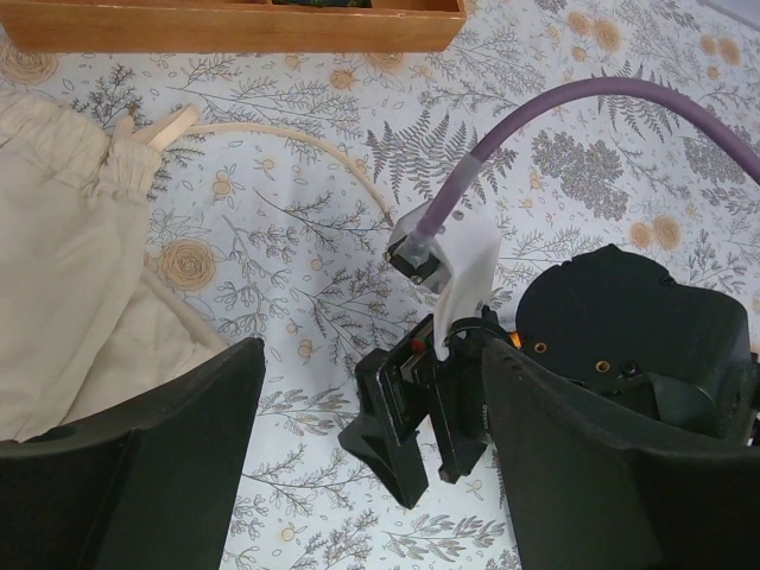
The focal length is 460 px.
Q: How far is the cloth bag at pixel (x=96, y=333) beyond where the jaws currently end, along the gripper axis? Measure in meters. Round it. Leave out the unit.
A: 0.08
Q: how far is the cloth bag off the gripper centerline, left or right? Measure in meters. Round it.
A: left 0.17
